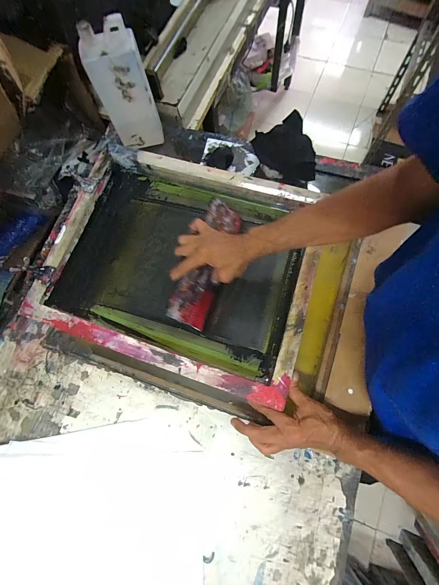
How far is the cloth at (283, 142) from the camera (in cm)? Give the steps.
Endpoints: (287, 116), (314, 180)
Real size: about 14.8 cm
Size in the image = sqrt((314 - 287)^2 + (180 - 116)^2) = 69 px
Focal length: about 260 px
Depth = focal length * real size / size in the image = 260 * 14.8 / 69 = 55.8 cm
